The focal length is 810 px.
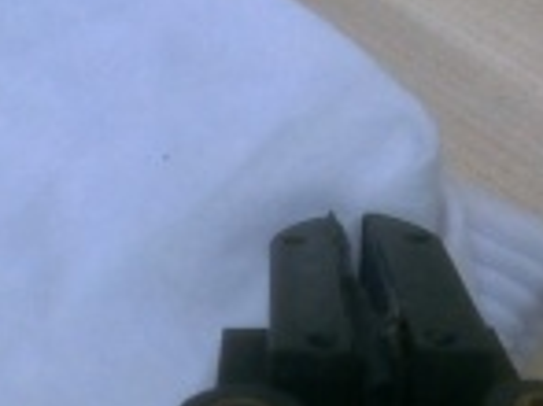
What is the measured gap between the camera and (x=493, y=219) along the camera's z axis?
0.105 meters

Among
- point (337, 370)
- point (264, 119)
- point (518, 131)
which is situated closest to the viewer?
point (337, 370)

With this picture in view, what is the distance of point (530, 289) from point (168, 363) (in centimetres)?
4.9

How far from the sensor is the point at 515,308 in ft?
0.329

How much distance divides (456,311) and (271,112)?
4.2cm

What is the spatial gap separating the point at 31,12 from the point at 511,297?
91 mm

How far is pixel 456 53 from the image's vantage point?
0.459 feet

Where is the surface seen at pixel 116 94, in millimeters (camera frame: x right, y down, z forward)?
(-24, -17, 125)

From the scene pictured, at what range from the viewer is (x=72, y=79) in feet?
0.428

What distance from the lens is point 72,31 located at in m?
0.132

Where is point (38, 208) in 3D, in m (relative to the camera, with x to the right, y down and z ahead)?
(-0.037, 0.001, 0.127)

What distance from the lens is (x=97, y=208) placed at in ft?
0.396

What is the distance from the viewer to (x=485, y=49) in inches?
5.44

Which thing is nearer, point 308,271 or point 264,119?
point 308,271

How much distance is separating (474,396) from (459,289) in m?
0.013

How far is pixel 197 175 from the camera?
111mm

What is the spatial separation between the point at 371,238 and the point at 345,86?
2.2cm

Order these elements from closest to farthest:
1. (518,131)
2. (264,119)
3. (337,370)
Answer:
1. (337,370)
2. (264,119)
3. (518,131)

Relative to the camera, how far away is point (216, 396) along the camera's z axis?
7.1 centimetres

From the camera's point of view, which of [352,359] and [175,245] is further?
[175,245]

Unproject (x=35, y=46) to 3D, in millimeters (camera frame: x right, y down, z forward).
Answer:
(-40, -26, 136)

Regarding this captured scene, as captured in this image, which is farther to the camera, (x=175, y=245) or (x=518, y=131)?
(x=518, y=131)
